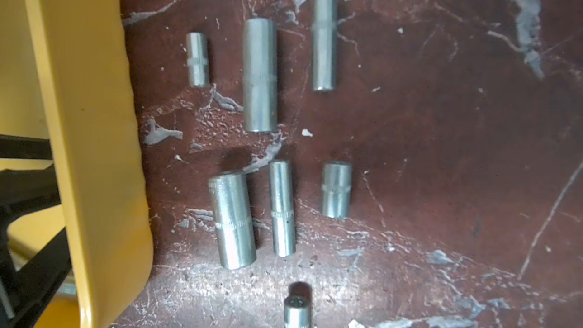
[request] Quick one: tapping the silver socket @ (233,220) to move it nearer the short socket @ (335,170). left or right side, as seen in the image?
A. right
B. left
[reply] B
[request] To list the silver socket @ (233,220) ahead of the short socket @ (335,170) when naming things across the image from one edge to the other, which edge, right or left, do you begin at?
A. left
B. right
[reply] A
[request] Printing this photo line by line beginning at the top, would the short socket @ (335,170) start printing earlier than the silver socket @ (233,220)?
A. yes
B. no
[reply] A
[request] Which of the short socket @ (335,170) or the silver socket @ (233,220) has the larger y coordinate if y increases downward in the image?
A. the silver socket
B. the short socket
[reply] A
